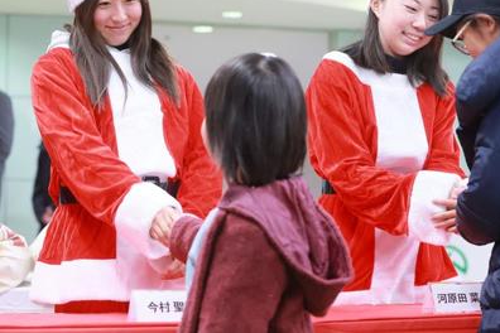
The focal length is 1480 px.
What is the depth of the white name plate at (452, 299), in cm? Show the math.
Edges: (424, 299), (479, 299)
Actual size ≈ 12.1 cm
Size in pixels = 479 - 424 = 55 px
Distance = focal length × actual size / size in pixels = 1480 × 12.1 / 55 = 325.6 cm
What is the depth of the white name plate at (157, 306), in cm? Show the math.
Edges: (129, 306), (184, 306)
Actual size ≈ 11.2 cm
Size in pixels = 184 - 129 = 55 px
Distance = focal length × actual size / size in pixels = 1480 × 11.2 / 55 = 301.4 cm
